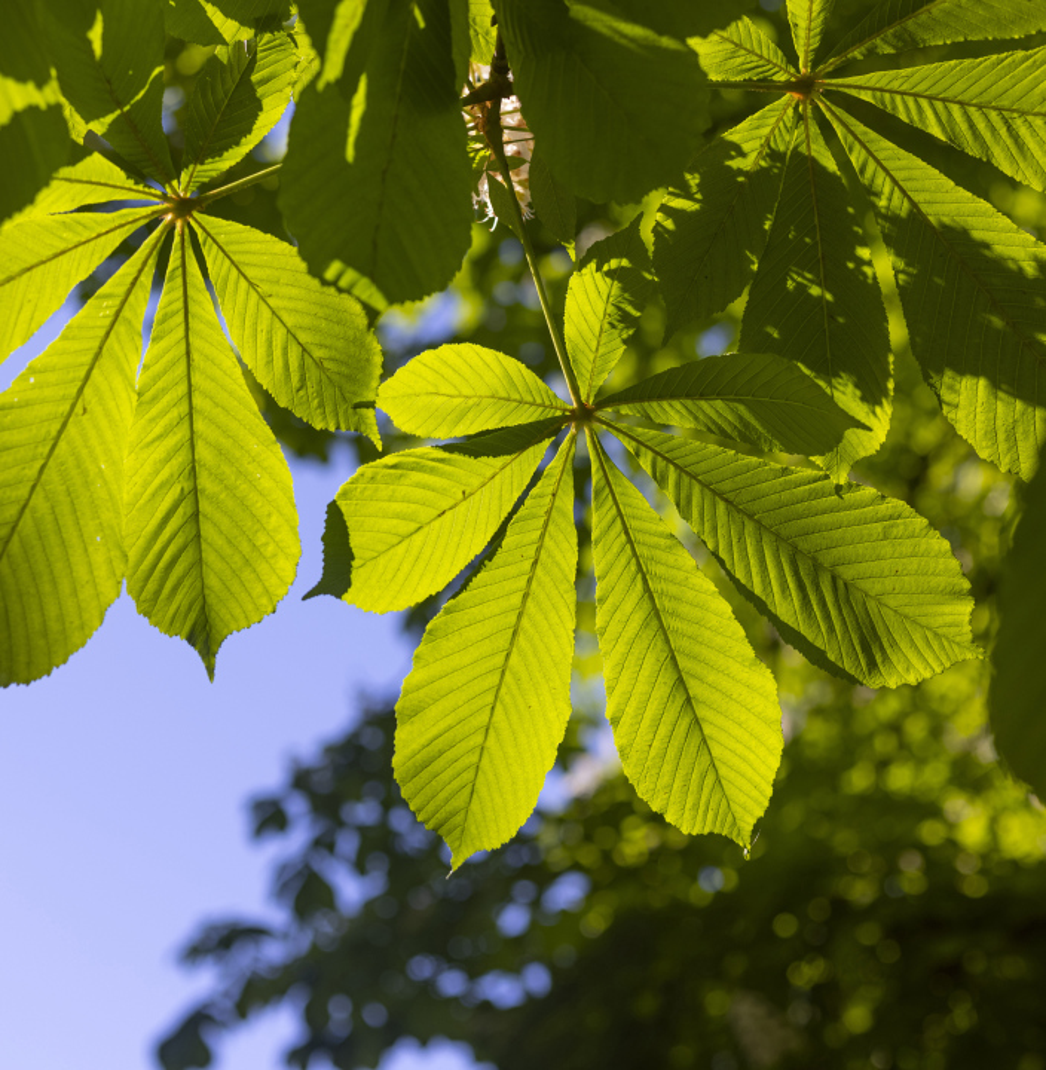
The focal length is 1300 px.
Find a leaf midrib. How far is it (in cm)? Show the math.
Position in the image: (517, 630)
Endpoints: (458, 844), (571, 431)
Apparent span = sqrt((571 - 458)^2 + (844 - 431)^2) = 428 px
Real span ≈ 15.7 cm
Distance = focal length * real span / apparent span = 1300 * 15.7 / 428 = 47.7 cm
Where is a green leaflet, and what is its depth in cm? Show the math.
Position in the image: (202, 480)
Endpoints: (180, 226), (211, 676)
Apparent span = sqrt((211 - 180)^2 + (676 - 226)^2) = 451 px
Real span ≈ 15.3 cm
Distance = focal length * real span / apparent span = 1300 * 15.3 / 451 = 44.1 cm
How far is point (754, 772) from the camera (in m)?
0.444
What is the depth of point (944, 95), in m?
0.469
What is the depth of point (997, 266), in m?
0.452
